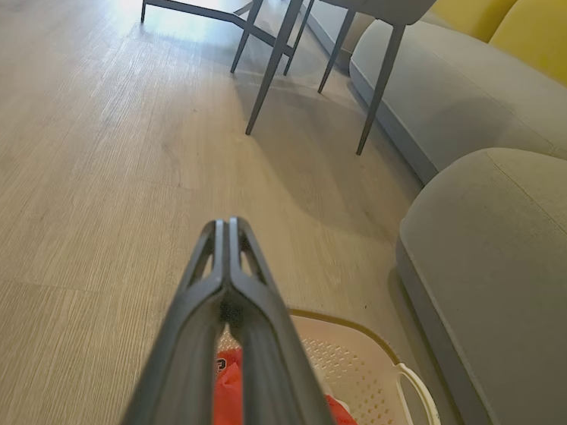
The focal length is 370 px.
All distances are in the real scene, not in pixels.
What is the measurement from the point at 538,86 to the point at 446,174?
706mm

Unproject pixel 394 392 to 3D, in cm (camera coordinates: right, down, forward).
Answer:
(13.8, 22.8, 50.5)

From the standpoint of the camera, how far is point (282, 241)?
2.747ft

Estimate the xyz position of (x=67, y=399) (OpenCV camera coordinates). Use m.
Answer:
(-0.286, 0.249, 0.470)

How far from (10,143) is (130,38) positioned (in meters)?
0.89

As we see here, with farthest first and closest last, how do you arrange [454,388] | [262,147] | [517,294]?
[262,147]
[454,388]
[517,294]

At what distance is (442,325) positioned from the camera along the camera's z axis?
2.140 ft

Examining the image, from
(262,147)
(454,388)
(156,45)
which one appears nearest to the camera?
(454,388)

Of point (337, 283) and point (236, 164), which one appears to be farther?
point (236, 164)

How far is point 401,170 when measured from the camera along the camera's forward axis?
1.28m

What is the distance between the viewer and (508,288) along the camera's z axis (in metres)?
0.56

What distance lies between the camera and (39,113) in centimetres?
88.8

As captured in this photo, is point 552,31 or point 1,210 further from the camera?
point 552,31

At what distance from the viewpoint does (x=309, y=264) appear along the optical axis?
81.1 cm

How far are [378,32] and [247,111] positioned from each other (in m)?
0.79

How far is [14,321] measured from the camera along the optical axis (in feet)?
1.69

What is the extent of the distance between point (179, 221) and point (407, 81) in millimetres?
996

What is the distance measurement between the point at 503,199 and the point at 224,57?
135.5 centimetres

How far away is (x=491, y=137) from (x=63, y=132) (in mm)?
1089

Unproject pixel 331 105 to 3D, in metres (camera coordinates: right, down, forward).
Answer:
(0.196, -0.448, 1.537)

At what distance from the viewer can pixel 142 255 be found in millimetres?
681

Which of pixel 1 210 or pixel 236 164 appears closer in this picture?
pixel 1 210

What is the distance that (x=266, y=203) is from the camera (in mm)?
918
